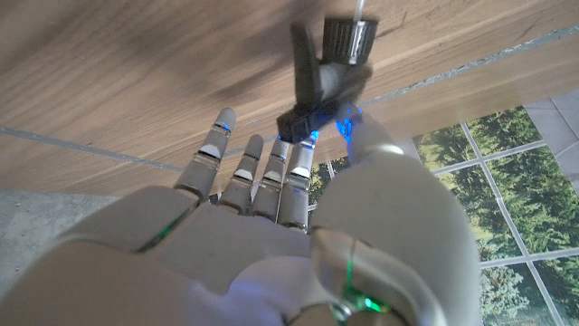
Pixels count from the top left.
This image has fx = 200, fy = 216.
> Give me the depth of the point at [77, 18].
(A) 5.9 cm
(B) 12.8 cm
B
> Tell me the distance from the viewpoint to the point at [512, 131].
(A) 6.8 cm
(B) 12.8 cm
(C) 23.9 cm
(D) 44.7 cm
D
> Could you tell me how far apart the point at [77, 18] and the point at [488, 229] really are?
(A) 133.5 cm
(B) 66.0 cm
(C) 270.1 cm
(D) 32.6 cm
B
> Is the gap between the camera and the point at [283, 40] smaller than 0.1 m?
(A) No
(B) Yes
A
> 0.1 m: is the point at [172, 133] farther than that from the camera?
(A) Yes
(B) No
A
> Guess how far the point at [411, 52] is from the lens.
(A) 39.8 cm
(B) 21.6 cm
B
